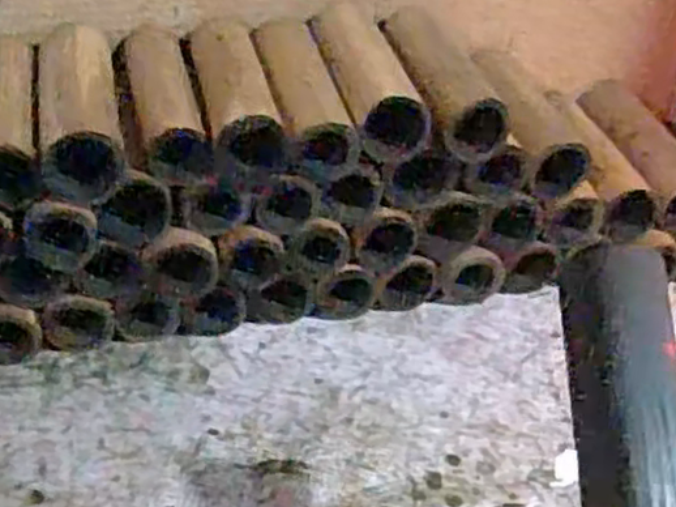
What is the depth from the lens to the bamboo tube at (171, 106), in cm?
70.0
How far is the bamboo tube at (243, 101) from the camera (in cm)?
70.8
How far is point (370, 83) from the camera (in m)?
0.70
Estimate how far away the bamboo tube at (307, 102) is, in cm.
72.5
